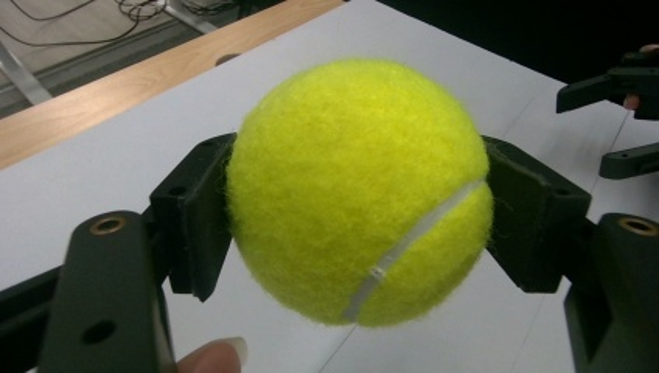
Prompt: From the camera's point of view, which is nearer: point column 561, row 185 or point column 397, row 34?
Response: point column 561, row 185

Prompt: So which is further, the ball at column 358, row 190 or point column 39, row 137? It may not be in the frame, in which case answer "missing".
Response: point column 39, row 137

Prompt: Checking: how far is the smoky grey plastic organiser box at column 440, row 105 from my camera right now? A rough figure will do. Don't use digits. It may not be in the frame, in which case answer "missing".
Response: missing

